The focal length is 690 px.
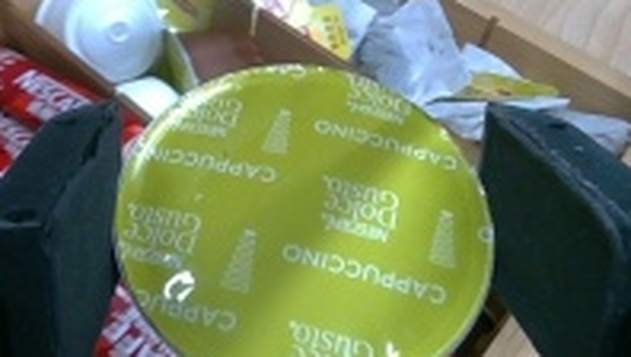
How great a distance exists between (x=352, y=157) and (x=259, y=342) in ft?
0.090

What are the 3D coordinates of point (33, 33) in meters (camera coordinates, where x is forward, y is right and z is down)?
(0.239, -0.103, -0.053)

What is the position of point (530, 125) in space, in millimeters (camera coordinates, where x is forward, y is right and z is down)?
(88, 26, -7)

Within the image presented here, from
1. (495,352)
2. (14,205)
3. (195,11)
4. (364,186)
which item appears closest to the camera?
(14,205)

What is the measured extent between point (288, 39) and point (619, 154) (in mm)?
127

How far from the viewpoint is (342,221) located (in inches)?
3.39

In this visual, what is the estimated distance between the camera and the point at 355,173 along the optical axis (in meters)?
0.091

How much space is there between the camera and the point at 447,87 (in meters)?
0.262

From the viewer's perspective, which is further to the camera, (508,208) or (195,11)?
(195,11)

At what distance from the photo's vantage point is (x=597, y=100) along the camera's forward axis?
276mm

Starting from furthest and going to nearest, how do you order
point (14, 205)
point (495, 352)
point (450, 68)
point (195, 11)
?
point (195, 11), point (450, 68), point (495, 352), point (14, 205)

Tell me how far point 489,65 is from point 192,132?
20.5cm

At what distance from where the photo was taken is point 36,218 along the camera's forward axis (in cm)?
6.6

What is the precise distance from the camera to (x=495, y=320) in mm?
222

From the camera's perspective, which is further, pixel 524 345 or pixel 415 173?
pixel 524 345

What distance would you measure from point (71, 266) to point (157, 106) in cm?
17.1

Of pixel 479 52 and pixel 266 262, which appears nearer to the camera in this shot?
pixel 266 262

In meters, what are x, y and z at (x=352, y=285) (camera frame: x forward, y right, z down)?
(0.082, 0.004, 0.012)

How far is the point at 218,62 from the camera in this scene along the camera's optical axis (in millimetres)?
248

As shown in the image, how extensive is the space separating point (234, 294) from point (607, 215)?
0.039 m

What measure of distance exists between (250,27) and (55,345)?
0.709ft

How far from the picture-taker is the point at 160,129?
0.299ft

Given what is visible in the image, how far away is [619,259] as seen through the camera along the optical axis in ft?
0.217
